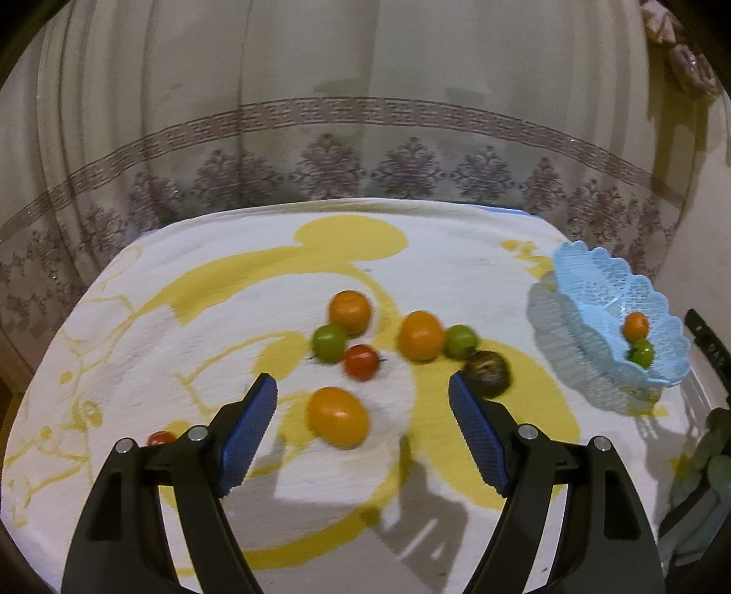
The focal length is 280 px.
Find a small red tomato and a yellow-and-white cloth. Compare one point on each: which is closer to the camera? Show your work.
Small red tomato: at (361, 362), depth ≈ 20.4 cm
Yellow-and-white cloth: at (209, 302), depth ≈ 26.5 cm
Comparison: 20.4 < 26.5
Answer: small red tomato
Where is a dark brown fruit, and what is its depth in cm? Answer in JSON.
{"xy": [485, 372], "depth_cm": 19.2}
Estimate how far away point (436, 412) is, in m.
0.191
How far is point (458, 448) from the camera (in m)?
0.168
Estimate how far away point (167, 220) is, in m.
0.469
